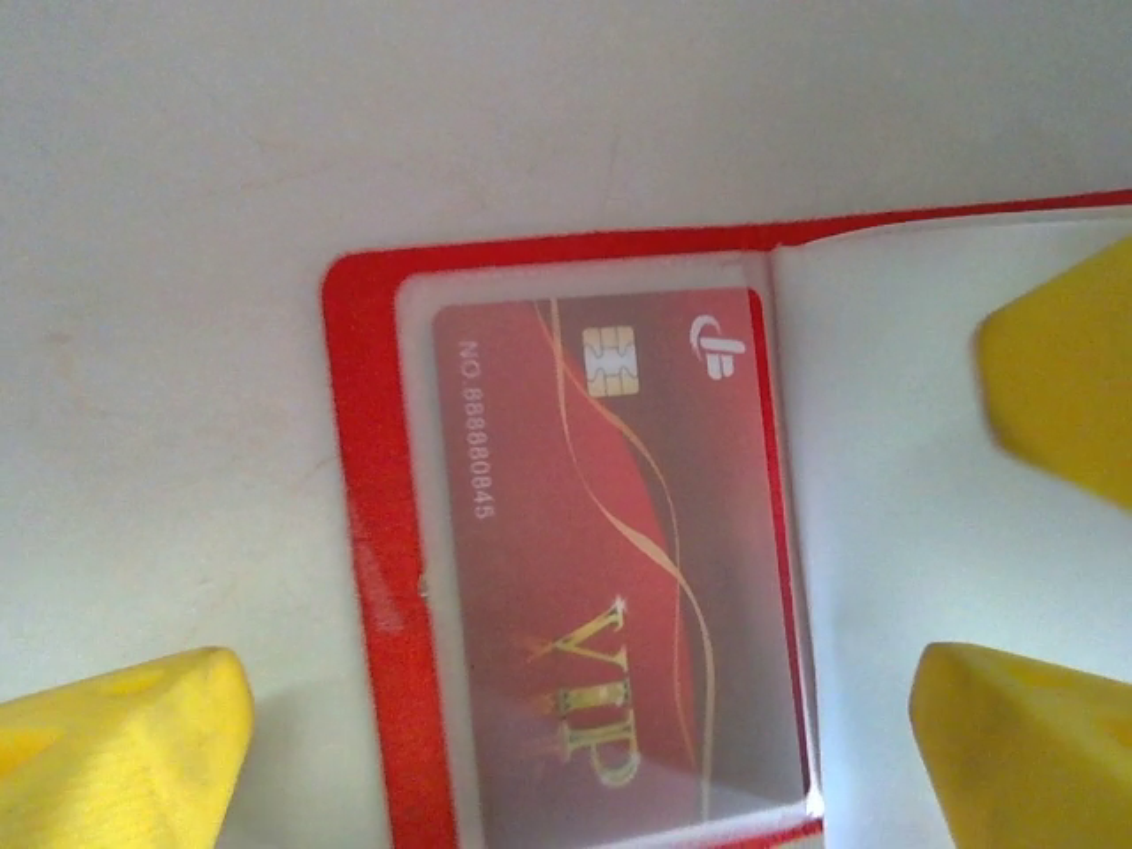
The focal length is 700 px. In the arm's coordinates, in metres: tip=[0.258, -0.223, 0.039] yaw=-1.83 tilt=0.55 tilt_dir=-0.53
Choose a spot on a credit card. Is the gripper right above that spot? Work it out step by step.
Credit card: at (611, 441)
Where the gripper would land: (556, 643)
Offset right in the picture ≈ 0.011 m
Offset up in the picture ≈ 0.034 m
Picture right, in the arm's axes = (cos(yaw), sin(yaw)) = (cos(-1.83), sin(-1.83)) = (-0.256, -0.967)
Picture up, in the arm's axes = (-sin(yaw), cos(yaw)) = (0.967, -0.256)
Move = offset right × picture right + offset up × picture up = 0.011 × (-0.256, -0.967) + 0.034 × (0.967, -0.256) = (0.030, -0.019) m
New position = tip + move = (0.258, -0.223) + (0.030, -0.019) = (0.288, -0.242) m
Length of the move = √(0.030² + (-0.019)²) = 0.036 m
Lined up (within 0.02 m)? 0.036 ≥ 0.02, so no
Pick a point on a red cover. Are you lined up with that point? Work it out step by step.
Red cover: at (363, 282)
Where the gripper would land: (556, 643)
Offset right in the picture ≈ -0.032 m
Offset up in the picture ≈ 0.061 m
Picture right, in the arm's axes = (cos(yaw), sin(yaw)) = (cos(-1.83), sin(-1.83)) = (-0.256, -0.967)
Picture up, in the arm's axes = (-sin(yaw), cos(yaw)) = (0.967, -0.256)
Move = offset right × picture right + offset up × picture up = -0.032 × (-0.256, -0.967) + 0.061 × (0.967, -0.256) = (0.067, 0.015) m
New position = tip + move = (0.258, -0.223) + (0.067, 0.015) = (0.325, -0.208) m
Length of the move = √(0.067² + 0.015²) = 0.069 m
Lined up (within 0.02 m)? 0.069 ≥ 0.02, so no
